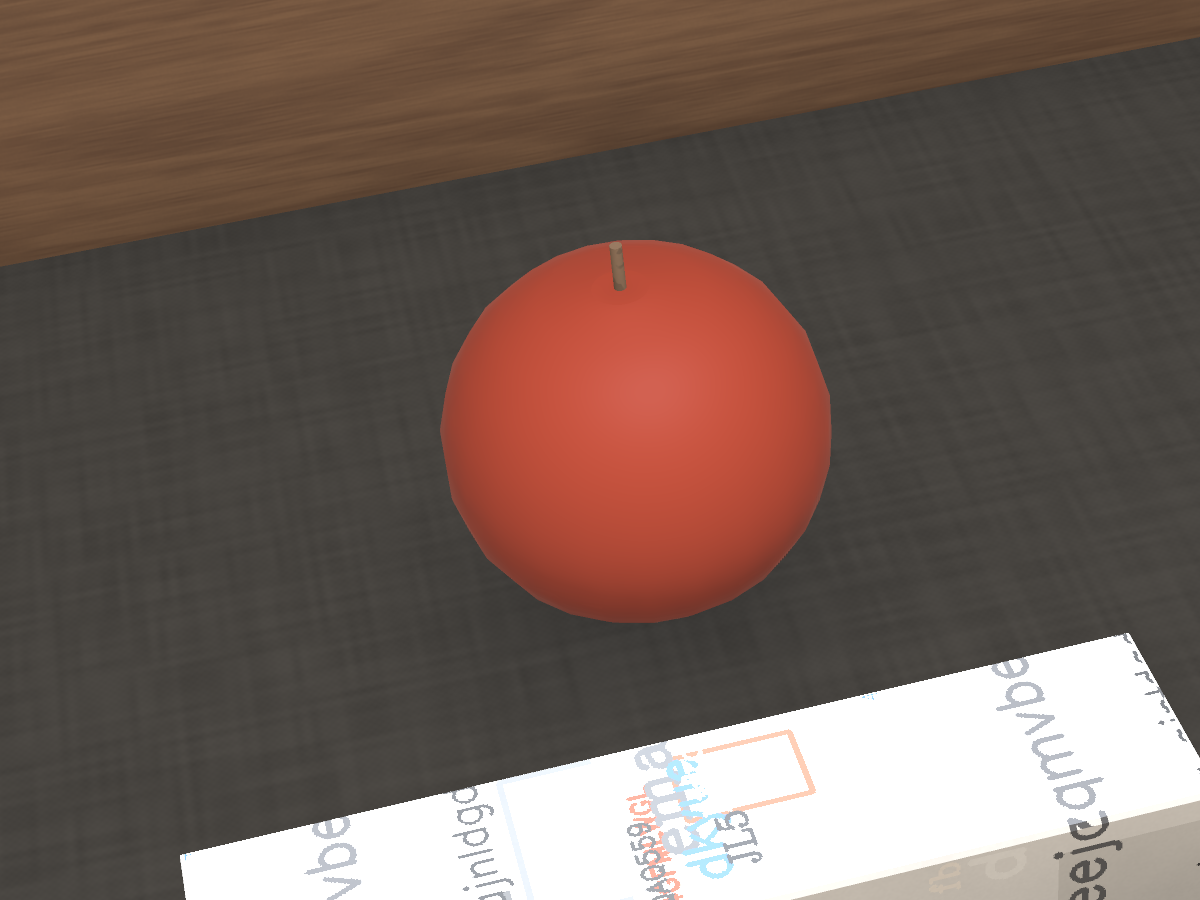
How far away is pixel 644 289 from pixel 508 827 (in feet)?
0.381

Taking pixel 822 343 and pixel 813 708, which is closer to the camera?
pixel 813 708

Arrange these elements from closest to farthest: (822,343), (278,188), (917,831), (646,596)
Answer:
(917,831) → (646,596) → (822,343) → (278,188)

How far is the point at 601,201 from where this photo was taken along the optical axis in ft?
2.227

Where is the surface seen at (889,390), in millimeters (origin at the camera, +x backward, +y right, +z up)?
(-609, 67, 14)

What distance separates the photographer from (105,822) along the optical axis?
52.9 cm

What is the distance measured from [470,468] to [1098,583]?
0.135 m

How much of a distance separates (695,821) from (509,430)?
0.094m

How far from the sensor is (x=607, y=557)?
0.517 meters

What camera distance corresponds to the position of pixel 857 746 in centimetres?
47.3

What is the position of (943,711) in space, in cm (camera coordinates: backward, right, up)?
(-47.7, 6.2, -4.7)

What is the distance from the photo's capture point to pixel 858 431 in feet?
1.966

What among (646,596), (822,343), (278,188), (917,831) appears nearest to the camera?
(917,831)

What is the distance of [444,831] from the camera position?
46.7 cm

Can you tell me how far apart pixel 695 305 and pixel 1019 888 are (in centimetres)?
13.3

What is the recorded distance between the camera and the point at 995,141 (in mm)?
683

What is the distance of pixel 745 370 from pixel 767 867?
10.8 centimetres

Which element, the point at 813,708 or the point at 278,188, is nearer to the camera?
the point at 813,708

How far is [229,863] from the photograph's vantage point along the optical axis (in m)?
0.466

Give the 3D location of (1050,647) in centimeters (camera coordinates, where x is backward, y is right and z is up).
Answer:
(-54.1, 9.2, -4.0)

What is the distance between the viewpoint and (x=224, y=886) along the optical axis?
1.515ft

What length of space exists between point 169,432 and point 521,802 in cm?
18.8
